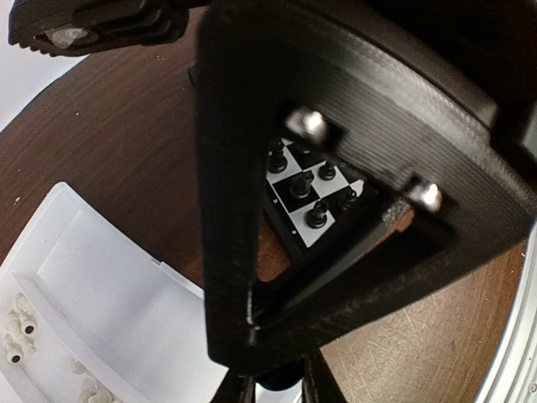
what's the side-to-side gap from the fingers to the black pawn located at (315,217)
I need it in cm. Answer: 3.0 cm right
How far off is the black pawn located at (315,217) from whoever took this picture (cm)? Answer: 22.9 cm
